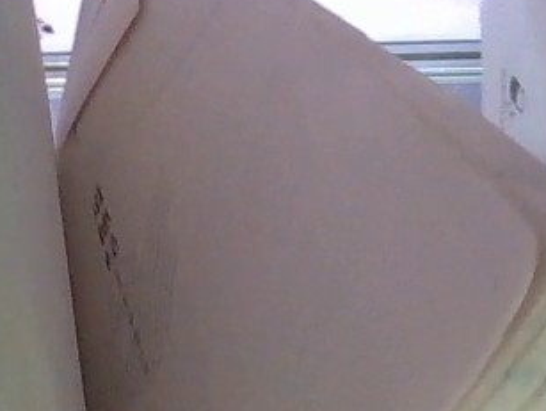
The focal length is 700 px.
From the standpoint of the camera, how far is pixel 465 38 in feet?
2.419

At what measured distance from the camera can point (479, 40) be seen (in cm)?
74.2

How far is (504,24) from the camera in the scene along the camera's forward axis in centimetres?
53.7

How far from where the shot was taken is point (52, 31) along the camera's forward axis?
735mm

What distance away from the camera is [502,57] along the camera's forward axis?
53.7 centimetres

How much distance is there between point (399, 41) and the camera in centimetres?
74.8

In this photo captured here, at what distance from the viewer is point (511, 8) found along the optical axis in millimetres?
513

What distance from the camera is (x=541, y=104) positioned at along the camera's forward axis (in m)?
0.443
